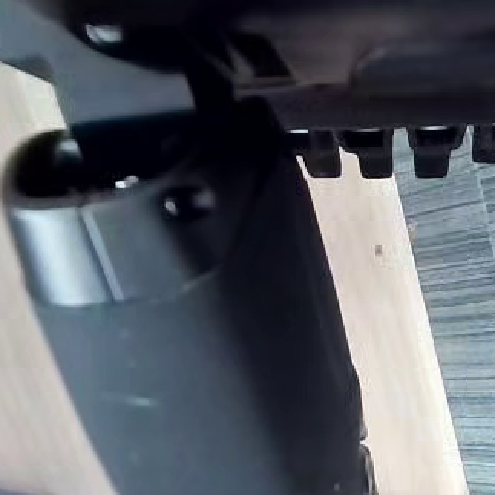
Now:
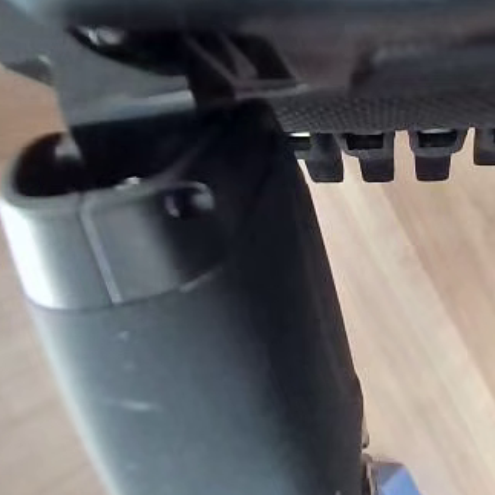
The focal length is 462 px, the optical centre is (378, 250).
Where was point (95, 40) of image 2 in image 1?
on the gripper
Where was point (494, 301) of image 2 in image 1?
hidden
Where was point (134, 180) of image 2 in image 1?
on the gripper
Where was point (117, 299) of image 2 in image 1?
on the gripper
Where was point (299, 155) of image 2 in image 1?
on the gripper
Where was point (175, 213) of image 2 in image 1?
on the gripper
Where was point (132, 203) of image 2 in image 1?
on the gripper
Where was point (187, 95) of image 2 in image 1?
on the gripper
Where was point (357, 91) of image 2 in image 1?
on the gripper
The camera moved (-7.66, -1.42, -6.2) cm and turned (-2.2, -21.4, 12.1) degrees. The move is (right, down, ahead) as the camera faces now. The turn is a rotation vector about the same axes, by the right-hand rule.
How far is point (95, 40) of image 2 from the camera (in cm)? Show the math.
Same point in image 1: it moves with the camera, so can't triangulate
Depth by eye ≈ 4.9 cm
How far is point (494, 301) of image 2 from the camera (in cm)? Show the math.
Same point in image 1: hidden, so can't triangulate
Depth by eye ≈ 80.5 cm
